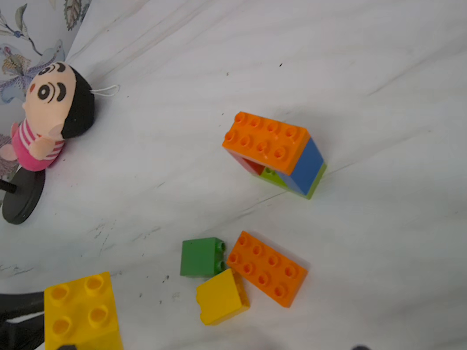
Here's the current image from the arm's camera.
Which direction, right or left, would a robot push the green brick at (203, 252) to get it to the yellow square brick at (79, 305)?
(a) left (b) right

a

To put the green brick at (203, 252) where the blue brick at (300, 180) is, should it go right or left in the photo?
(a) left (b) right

b

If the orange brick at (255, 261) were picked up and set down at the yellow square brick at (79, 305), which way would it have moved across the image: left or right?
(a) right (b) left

b

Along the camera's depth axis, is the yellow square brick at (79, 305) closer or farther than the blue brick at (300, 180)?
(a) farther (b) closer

b

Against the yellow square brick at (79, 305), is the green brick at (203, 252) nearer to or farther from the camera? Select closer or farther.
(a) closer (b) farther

b

